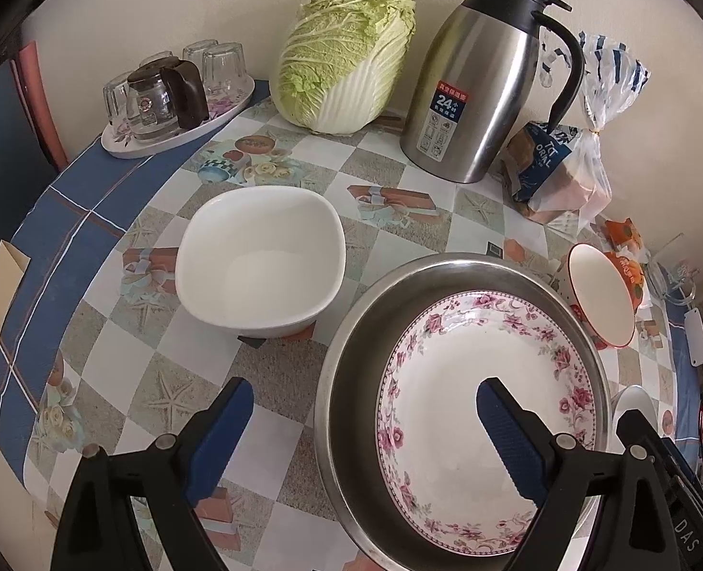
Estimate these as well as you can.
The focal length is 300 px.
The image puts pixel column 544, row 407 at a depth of 179 millimeters.
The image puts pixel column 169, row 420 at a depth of 170 millimeters.
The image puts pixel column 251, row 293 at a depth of 228 millimeters.
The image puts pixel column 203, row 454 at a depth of 66 millimeters.
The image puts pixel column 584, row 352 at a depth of 182 millimeters.
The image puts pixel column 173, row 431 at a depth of 166 millimeters.
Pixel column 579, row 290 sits 268 millimeters from the camera.
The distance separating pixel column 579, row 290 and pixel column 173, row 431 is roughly 423 millimeters.
